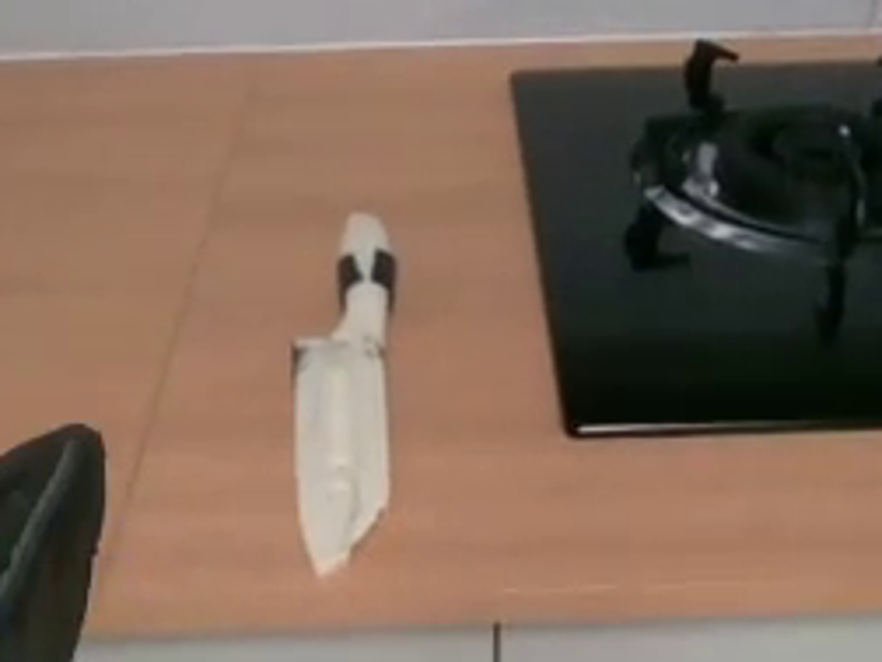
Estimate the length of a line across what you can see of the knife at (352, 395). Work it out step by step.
Real size: about 4.2 cm
Edge pixels: (294, 394), (385, 397)
Apparent size = sqrt((385 - 294)^2 + (397 - 394)^2) = 91 px
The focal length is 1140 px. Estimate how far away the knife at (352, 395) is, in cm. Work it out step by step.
Depth = focal length * real size / apparent size = 1140 * 4.2 / 91 = 52.6 cm
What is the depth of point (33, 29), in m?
0.86
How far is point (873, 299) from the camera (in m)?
0.58
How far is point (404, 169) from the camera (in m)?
0.70
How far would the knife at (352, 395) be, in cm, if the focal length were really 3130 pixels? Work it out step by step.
Depth = focal length * real size / apparent size = 3130 * 4.2 / 91 = 144.5 cm
